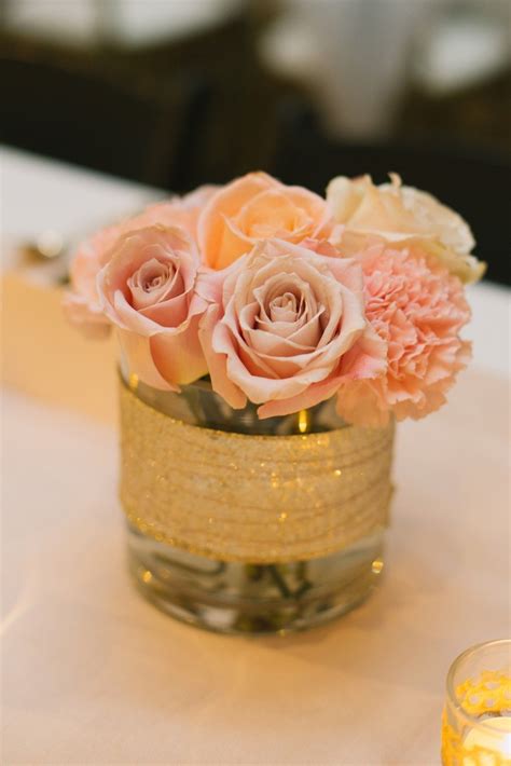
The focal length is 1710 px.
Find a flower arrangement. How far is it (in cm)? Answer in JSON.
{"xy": [289, 296], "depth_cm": 69.9}
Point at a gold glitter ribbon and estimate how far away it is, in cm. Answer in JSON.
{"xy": [252, 487], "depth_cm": 75.3}
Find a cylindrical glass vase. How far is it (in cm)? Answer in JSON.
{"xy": [250, 508], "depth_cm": 75.8}
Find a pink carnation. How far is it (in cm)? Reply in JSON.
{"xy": [409, 337], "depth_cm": 71.2}
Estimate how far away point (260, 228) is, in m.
0.74
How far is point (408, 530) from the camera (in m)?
0.88
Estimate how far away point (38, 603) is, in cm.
82.3
